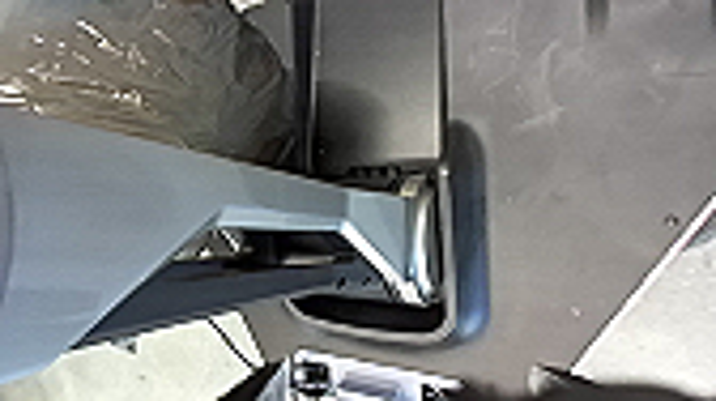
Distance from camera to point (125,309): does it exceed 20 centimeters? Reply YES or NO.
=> NO
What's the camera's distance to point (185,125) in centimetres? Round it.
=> 30 centimeters
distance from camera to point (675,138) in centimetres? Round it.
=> 31 centimeters
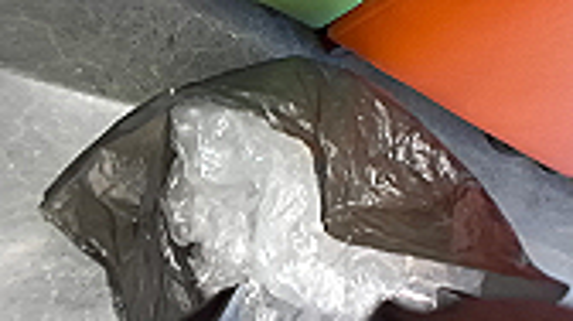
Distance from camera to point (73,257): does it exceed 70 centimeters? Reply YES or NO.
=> NO
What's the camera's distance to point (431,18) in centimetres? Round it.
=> 29 centimeters
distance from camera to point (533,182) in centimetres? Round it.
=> 74 centimeters
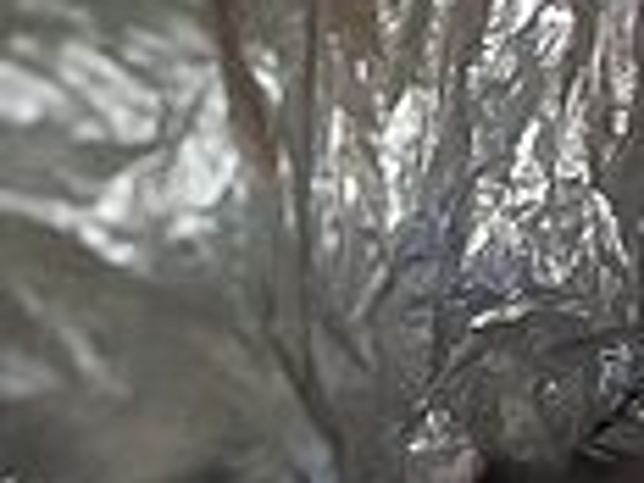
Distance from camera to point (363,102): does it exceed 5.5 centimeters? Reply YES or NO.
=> YES
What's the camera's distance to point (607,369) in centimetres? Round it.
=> 14 centimeters
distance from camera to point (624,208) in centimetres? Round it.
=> 13 centimeters
